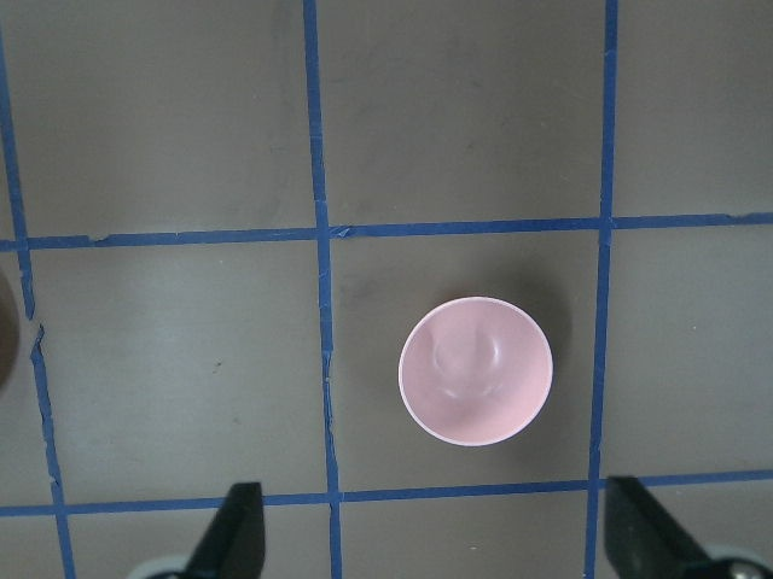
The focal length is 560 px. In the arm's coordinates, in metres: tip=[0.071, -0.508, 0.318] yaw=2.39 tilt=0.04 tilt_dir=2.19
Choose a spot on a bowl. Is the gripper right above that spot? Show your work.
Bowl: pixel (476, 358)
Spot straight below the gripper: (390, 317)
Offset right in the image ≈ 0.074 m
Offset up in the image ≈ -0.038 m
Image right, in the arm's axes = (cos(yaw), sin(yaw)) = (cos(2.39), sin(2.39)) = (-0.731, 0.683)
Image up, in the arm's axes = (-sin(yaw), cos(yaw)) = (-0.683, -0.731)
Move = offset right × image right + offset up × image up = 0.074 × (-0.731, 0.683) + (-0.038) × (-0.683, -0.731) = (-0.028, 0.078) m
New position = tip + move = (0.071, -0.508) + (-0.028, 0.078) = (0.043, -0.430) m
Length of the move = √((-0.028)² + 0.078²) = 0.083 m
Lined up (within 0.02 m)? 0.083 ≥ 0.02, so no
